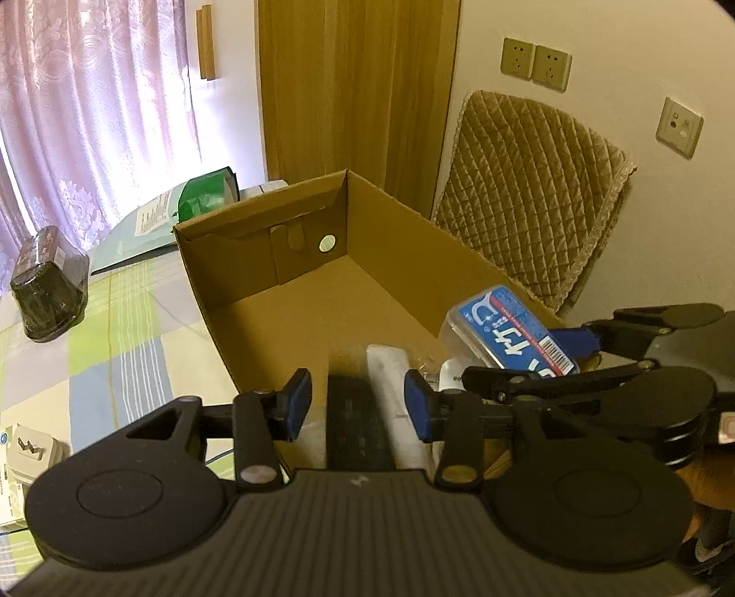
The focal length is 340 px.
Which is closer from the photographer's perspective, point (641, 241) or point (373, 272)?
point (373, 272)

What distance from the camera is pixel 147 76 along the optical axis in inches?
34.99

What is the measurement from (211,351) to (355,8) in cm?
64.1

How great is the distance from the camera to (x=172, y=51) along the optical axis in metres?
0.871

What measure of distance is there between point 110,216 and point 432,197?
1.273 meters

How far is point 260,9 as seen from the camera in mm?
405

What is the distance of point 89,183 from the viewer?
0.994 m

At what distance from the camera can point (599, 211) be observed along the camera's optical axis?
49.8 centimetres

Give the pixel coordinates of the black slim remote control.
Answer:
(356,423)

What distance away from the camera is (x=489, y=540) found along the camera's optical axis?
42mm

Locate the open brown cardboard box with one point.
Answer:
(391, 216)

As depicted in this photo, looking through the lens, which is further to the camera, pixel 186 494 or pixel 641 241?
pixel 641 241

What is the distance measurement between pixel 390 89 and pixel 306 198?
0.466m

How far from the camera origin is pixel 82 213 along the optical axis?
1026 millimetres

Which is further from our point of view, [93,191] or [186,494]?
[93,191]

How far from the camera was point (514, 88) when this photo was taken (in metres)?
0.606

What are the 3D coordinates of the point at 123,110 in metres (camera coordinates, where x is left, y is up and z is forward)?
(0.886, 0.683, 0.919)

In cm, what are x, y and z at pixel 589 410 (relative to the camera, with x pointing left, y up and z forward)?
(-8.5, -4.3, 10.0)

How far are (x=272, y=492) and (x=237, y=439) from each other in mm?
21
